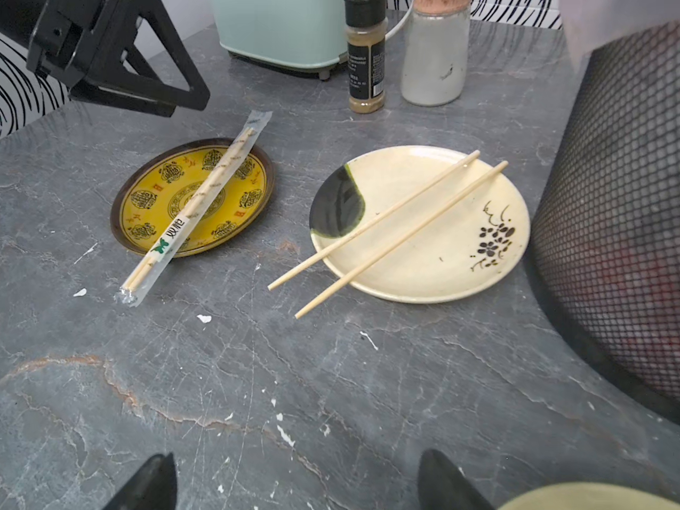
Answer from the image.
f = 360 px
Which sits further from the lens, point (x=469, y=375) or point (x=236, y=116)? Point (x=236, y=116)
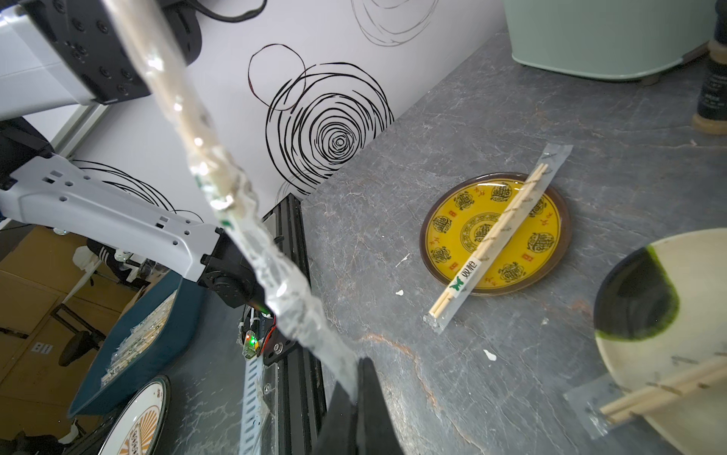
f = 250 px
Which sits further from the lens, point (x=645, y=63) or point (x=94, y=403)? Point (x=94, y=403)
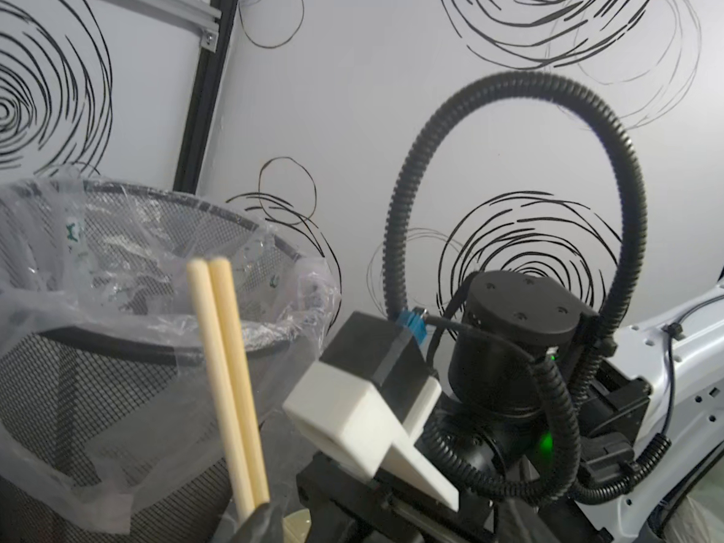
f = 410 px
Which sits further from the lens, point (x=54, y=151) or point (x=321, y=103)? Point (x=321, y=103)
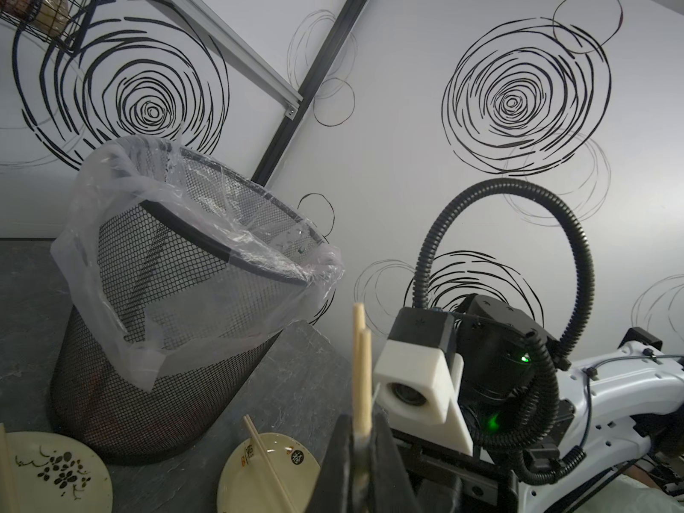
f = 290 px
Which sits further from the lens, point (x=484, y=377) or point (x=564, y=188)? Point (x=564, y=188)
